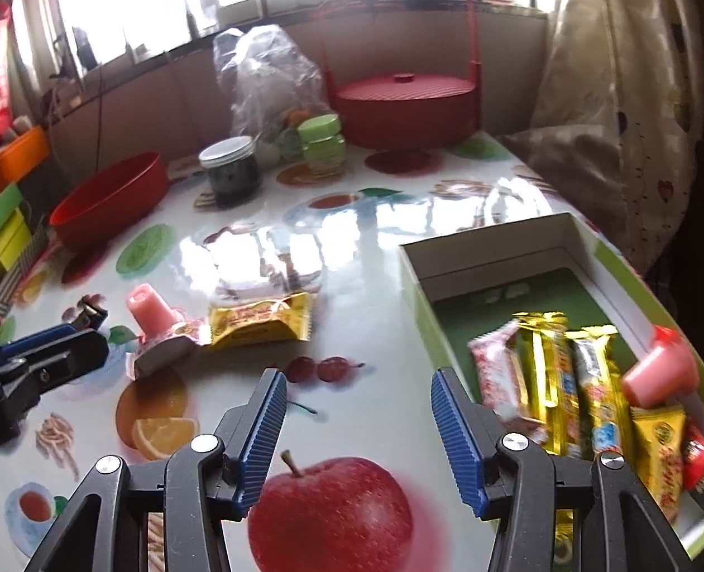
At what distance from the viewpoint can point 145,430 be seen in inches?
7.27

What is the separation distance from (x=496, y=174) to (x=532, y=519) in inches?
14.73

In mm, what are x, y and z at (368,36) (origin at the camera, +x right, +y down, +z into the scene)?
(29, -449, 499)

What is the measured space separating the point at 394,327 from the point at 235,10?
25.36 inches

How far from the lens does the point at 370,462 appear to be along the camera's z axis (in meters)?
0.160

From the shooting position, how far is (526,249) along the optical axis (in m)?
0.243

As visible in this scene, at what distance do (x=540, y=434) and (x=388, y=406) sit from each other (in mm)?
84

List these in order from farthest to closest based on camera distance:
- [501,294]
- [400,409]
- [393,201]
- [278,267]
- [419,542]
[393,201], [278,267], [501,294], [400,409], [419,542]

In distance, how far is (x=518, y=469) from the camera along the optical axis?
0.064 meters

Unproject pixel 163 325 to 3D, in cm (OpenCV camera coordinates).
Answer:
(-14.2, 3.0, 23.1)

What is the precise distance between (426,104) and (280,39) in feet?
0.761

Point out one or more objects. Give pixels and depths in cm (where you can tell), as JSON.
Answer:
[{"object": "curtain", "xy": [619, 74]}, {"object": "pink-white packet", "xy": [162, 351], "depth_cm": 21.2}, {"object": "yellow packet", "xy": [259, 322], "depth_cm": 21.3}, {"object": "green-and-white box", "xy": [569, 264], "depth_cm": 23.2}, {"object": "pink jelly cup", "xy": [150, 310], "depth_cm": 22.1}]

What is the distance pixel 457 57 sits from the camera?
1.767 ft

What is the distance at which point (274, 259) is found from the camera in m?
0.293

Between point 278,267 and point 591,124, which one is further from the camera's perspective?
point 591,124

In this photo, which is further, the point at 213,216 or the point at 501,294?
the point at 213,216

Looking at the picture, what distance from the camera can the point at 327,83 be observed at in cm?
45.5

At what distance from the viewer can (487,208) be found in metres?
0.306
